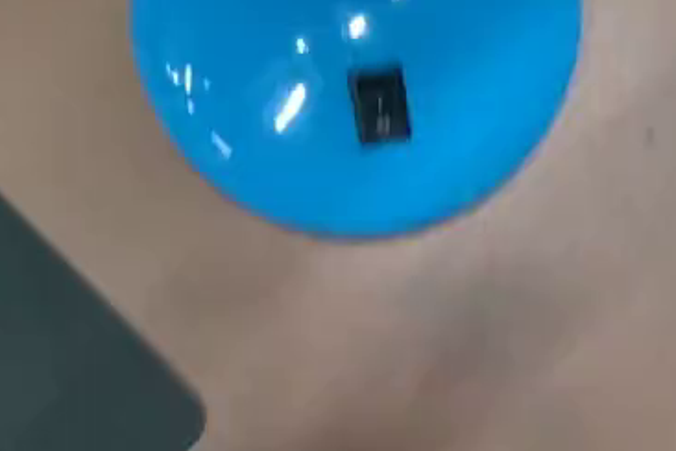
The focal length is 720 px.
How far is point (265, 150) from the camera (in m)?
0.214
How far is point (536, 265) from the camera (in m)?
0.228
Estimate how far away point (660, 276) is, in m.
0.229
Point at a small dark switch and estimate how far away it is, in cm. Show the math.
Location: (381, 106)
Opposite edges: (374, 68), (385, 143)
Apparent size = sqrt((385 - 374)**2 + (143 - 68)**2) = 76 px
Physical size ~ 2.2 cm
Depth = focal length * physical size / apparent size = 720 * 2.2 / 76 = 20.8 cm
